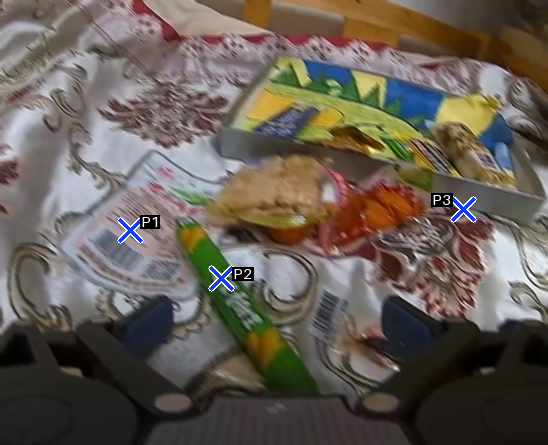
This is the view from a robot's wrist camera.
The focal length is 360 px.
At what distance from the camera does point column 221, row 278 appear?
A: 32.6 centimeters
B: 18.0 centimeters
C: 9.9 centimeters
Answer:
B: 18.0 centimeters
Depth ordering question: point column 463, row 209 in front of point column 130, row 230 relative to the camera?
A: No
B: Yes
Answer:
A: No
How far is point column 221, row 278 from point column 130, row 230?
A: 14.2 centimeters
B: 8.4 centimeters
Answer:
B: 8.4 centimeters
